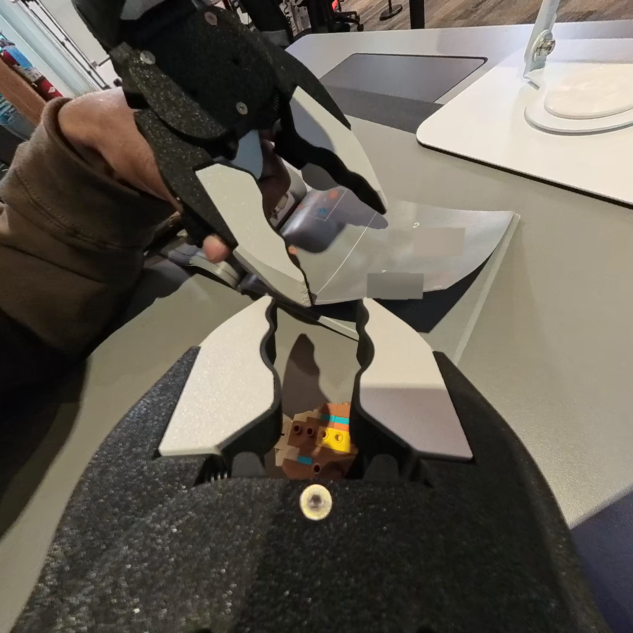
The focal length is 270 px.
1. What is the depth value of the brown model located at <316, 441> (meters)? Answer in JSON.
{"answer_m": 0.141}
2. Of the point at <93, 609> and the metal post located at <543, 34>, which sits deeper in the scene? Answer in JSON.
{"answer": "metal post located at <543, 34>"}
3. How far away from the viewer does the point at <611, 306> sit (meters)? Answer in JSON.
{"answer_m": 0.138}
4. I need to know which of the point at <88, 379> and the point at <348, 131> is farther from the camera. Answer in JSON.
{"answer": "point at <88, 379>"}
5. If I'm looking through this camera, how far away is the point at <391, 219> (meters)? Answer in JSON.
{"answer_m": 0.215}
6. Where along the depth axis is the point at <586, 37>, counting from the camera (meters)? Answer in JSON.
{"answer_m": 0.248}
